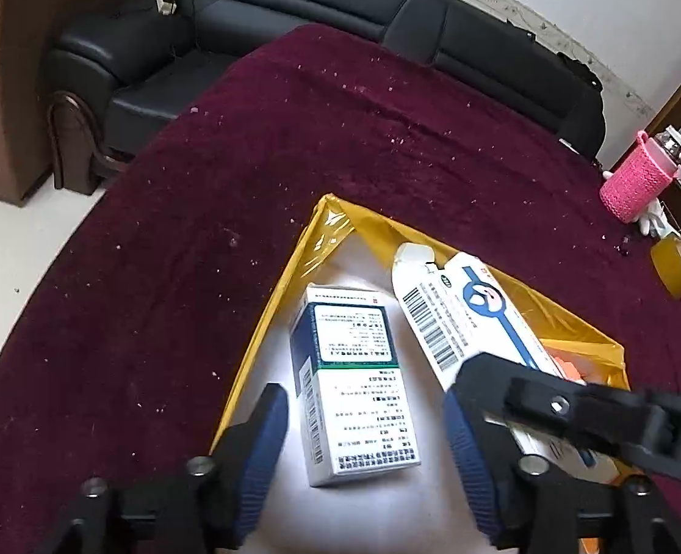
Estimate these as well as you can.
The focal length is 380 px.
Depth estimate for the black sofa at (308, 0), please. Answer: Looks like 1041 mm.
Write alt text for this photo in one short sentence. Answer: A robot gripper reaches over an open container holding printed cartons on a dark red cloth, with a black sofa behind.
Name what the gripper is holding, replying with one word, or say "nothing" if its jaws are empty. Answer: Nothing
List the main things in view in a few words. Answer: Gripper, cartons, yellow-taped container, maroon cloth, black sofa, pink-covered bottle
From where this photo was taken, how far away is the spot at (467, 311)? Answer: Close to 134 mm.
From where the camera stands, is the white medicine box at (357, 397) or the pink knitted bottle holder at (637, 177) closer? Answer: Going with the white medicine box.
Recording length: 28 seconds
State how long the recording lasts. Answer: 28 seconds
